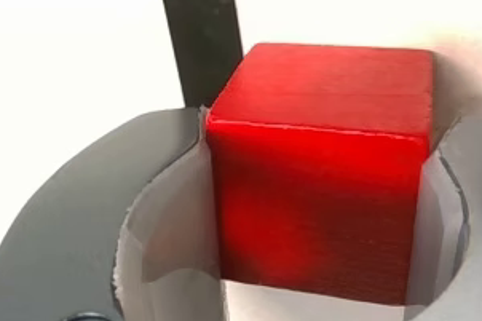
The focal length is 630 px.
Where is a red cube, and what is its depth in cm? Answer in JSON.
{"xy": [320, 130], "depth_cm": 10.6}
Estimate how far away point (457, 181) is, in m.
0.088
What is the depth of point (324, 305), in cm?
18.6
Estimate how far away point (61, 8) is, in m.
0.157
